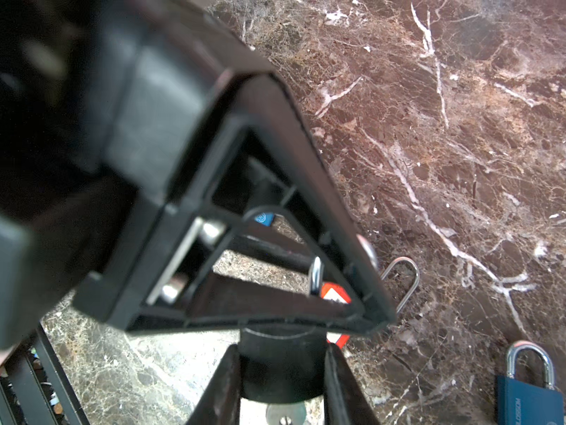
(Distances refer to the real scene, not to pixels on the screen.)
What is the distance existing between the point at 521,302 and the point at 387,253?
0.111 m

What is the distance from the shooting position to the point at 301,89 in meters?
0.284

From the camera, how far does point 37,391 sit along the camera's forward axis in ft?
0.679

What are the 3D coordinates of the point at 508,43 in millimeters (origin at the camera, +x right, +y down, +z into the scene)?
(254, -178, 279)

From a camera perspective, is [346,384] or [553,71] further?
[553,71]

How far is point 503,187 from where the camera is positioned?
0.230 meters

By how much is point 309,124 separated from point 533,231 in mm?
228

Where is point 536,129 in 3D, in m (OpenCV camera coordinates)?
(0.254, -0.078, 0.245)

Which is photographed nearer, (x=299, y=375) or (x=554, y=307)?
(x=299, y=375)

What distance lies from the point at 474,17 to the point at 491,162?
18.1cm

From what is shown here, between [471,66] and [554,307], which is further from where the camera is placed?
[471,66]

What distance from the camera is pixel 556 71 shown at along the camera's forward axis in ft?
0.863

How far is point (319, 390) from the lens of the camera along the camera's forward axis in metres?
0.065

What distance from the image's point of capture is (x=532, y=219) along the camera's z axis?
21.9cm

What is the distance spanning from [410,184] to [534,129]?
0.136 metres

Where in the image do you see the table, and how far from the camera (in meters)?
(162, 362), 0.207 meters

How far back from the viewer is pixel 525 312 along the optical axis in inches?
7.78

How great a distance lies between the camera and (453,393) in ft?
0.606
